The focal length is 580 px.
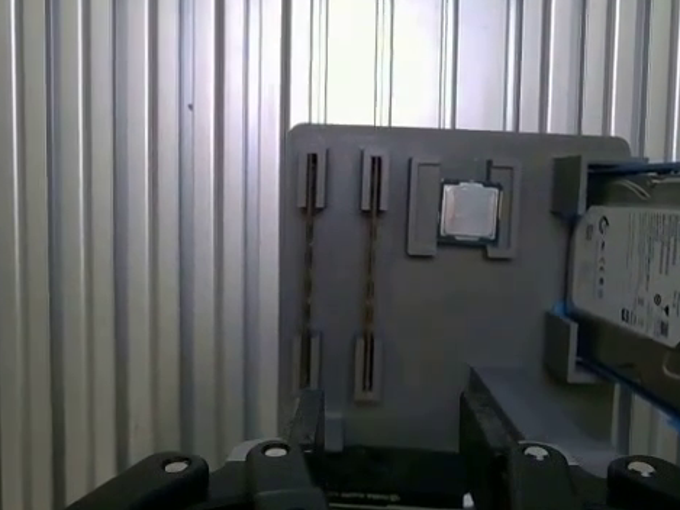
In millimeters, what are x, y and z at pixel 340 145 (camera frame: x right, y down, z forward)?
(0, -64, 333)

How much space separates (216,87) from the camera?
340 mm

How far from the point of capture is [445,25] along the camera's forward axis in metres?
0.34

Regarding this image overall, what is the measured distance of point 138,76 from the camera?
33.9 centimetres

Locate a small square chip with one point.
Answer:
(470, 210)

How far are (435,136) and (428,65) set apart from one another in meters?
0.04

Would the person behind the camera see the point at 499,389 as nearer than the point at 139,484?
No

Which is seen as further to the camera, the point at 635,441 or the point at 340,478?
the point at 635,441

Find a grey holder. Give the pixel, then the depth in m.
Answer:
(438, 312), 0.346 m

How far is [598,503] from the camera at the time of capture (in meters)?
0.11

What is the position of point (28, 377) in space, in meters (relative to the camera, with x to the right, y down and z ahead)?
(-0.192, 0.075, 0.358)

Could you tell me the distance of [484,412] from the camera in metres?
0.14

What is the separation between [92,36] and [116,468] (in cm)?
26.4

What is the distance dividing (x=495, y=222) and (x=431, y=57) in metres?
0.11

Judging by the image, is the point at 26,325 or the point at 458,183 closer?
the point at 458,183

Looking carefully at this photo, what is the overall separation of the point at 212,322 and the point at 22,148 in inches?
6.10

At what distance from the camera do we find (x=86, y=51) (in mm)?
338

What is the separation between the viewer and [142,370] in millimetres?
358

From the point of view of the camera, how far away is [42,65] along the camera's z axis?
0.34m
